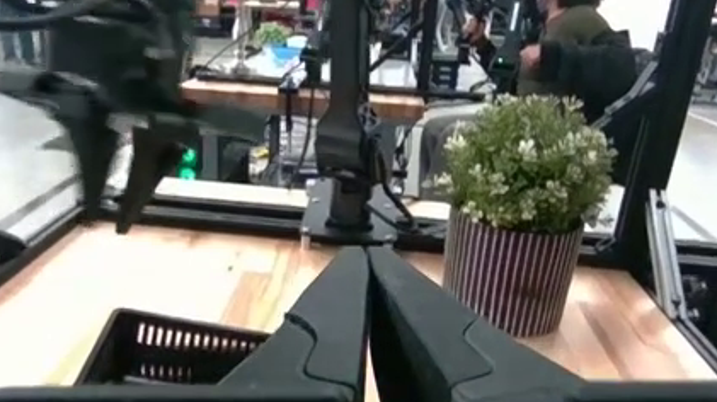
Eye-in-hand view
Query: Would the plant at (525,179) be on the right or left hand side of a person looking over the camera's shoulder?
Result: right
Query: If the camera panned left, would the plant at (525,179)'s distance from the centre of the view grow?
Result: yes
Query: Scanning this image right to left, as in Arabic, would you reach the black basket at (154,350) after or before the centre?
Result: after
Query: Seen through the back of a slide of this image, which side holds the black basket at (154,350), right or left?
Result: right
